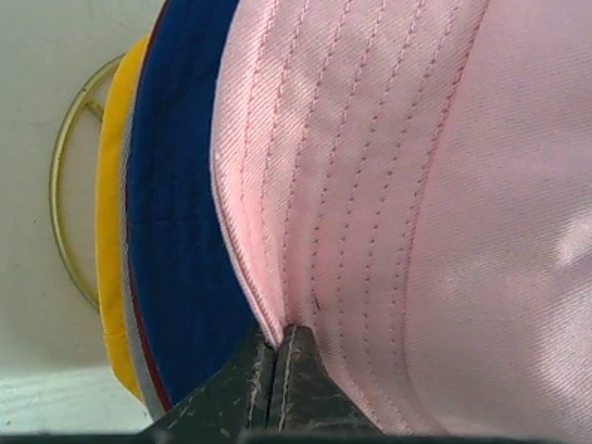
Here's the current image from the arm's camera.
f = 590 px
Less than 8 cm between the lens and pixel column 272, row 356? Write 1 for yes and 0 for no.
=> 0
How far does pixel column 29, row 200 lie from the point of view of this shot?
=> Maybe 24.5 cm.
Give me the direct distance from pixel column 272, row 356 to pixel column 545, row 21.
=> About 11.4 cm apart.
20 cm: is pixel column 285, row 371 farther than that from the camera? Write 1 for yes and 0 for no.
=> 0
Which sits further from the lens, pixel column 534, row 163 or pixel column 128, row 414?
=> Pixel column 128, row 414.
camera to pixel column 501, row 370 distance pls
=> It's 15.1 cm away.
